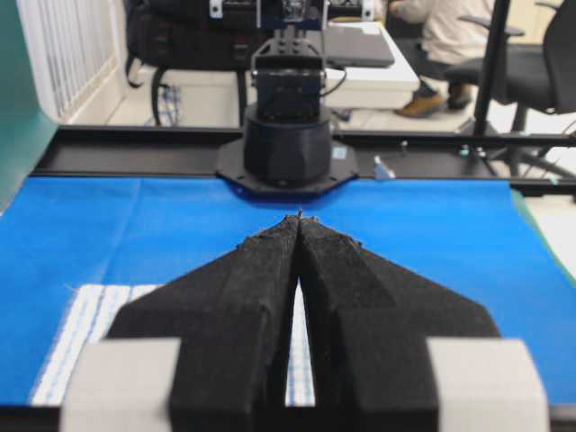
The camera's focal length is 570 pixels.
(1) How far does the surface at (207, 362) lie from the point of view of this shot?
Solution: 7 centimetres
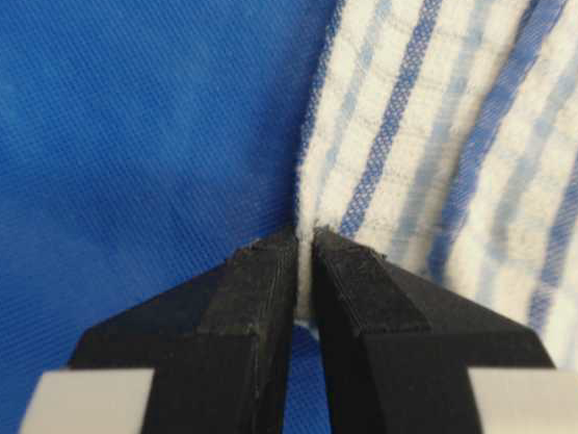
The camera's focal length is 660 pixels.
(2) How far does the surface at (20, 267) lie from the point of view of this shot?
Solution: 16 centimetres
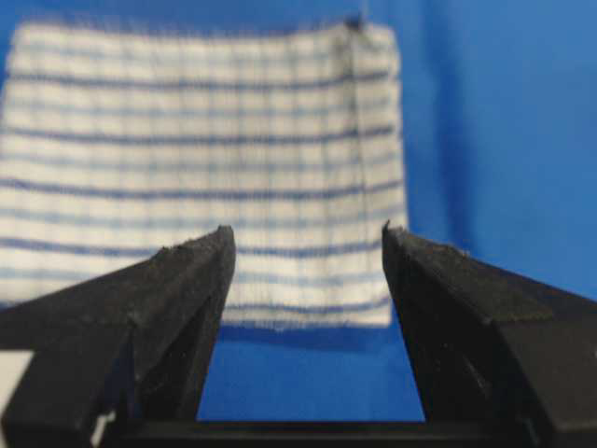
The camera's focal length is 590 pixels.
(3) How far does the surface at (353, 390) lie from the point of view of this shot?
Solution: 25 centimetres
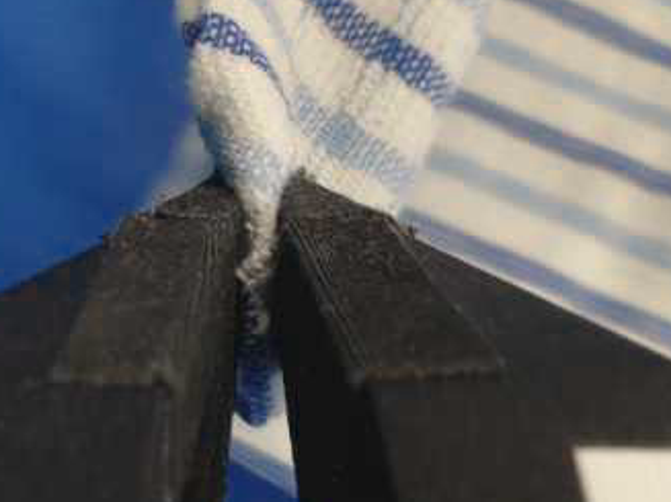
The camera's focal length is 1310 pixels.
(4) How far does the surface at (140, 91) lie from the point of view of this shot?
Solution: 25 centimetres
